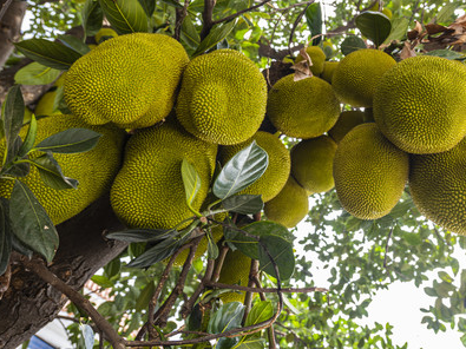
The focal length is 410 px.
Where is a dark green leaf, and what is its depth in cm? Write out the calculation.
Pixel: (32, 222)
Opposite edges: (13, 186), (52, 259)
Size in the image = sqrt((52 - 13)**2 + (259 - 186)**2) = 83 px
Physical size ~ 13.9 cm
Distance = focal length * physical size / size in the image = 410 * 13.9 / 83 = 68.7 cm
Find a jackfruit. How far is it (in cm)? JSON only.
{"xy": [71, 166], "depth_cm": 85.0}
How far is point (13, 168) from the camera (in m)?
0.685
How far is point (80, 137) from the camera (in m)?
0.743
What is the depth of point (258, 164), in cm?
86.1
